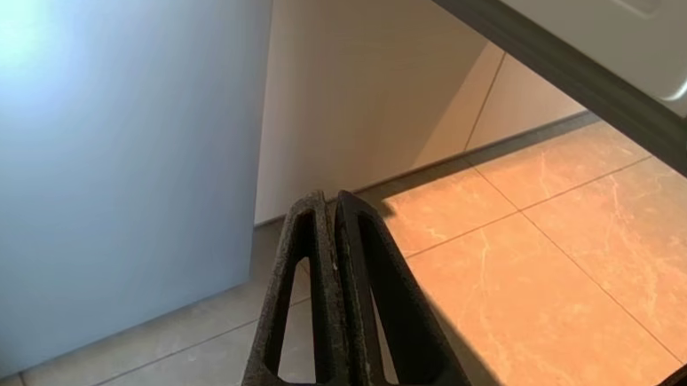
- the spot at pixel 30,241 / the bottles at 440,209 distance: not visible
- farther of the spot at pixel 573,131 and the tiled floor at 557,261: the spot at pixel 573,131
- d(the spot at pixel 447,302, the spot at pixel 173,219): 0.599m
